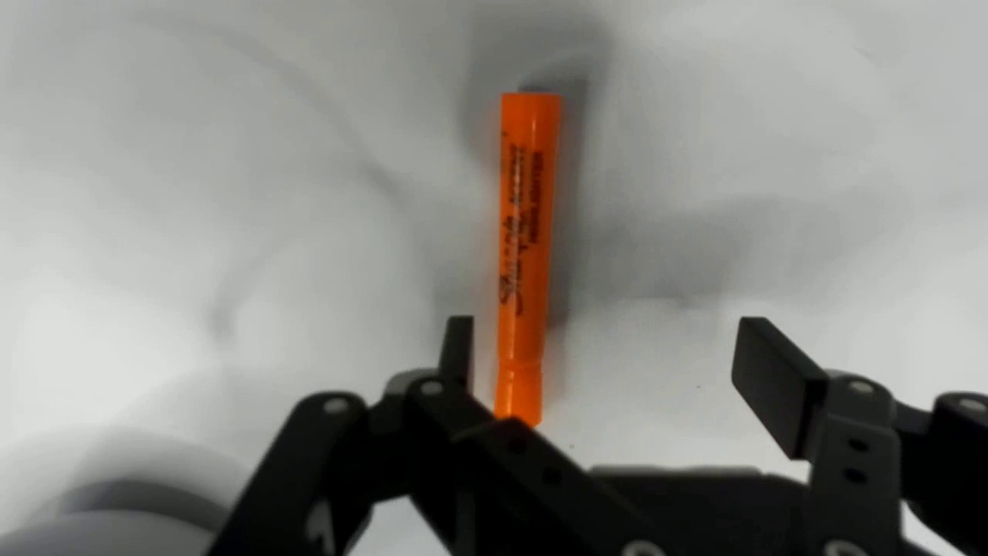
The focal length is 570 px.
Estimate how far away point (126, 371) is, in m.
0.230
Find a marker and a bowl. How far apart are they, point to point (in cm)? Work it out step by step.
Marker: at (529, 232), depth ≈ 18.8 cm
Bowl: at (116, 533), depth ≈ 21.0 cm
Offset in the image plane ≈ 18.7 cm
Depth offset = 21.0 − 18.8 = 2.2 cm
Straight-line distance = √(offset in the image plane² + depth offset²) = √(18.7² + 2.2²) = 18.8 cm
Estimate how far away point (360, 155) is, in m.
0.196
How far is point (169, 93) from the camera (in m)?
0.193
